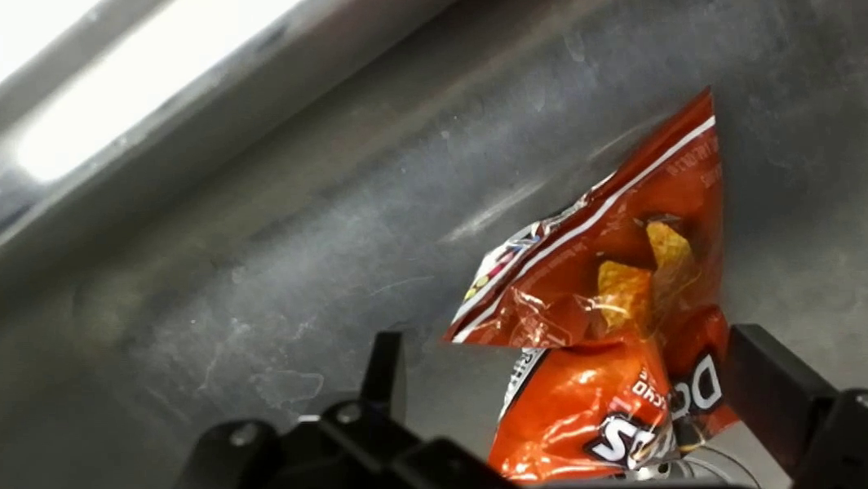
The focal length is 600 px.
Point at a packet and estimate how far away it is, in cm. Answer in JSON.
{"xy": [594, 292], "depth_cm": 19.7}
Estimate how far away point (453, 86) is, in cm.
23.9
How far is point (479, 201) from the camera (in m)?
0.259
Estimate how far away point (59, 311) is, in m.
0.250
